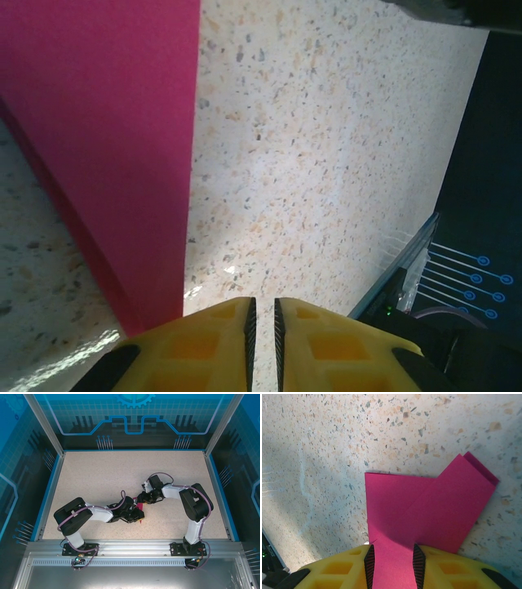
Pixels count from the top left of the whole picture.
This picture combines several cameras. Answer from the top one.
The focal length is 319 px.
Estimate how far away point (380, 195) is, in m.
0.246
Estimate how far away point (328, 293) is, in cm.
21.6
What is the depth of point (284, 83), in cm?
11.1
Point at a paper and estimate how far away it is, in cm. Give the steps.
Position in the image: (107, 147)
Endpoints: (32, 167), (191, 167)
Size in the image = 191 - 32 = 159 px
Actual size ≈ 3.5 cm
Depth = focal length · actual size / size in the image = 319 · 3.5 / 159 = 7.0 cm
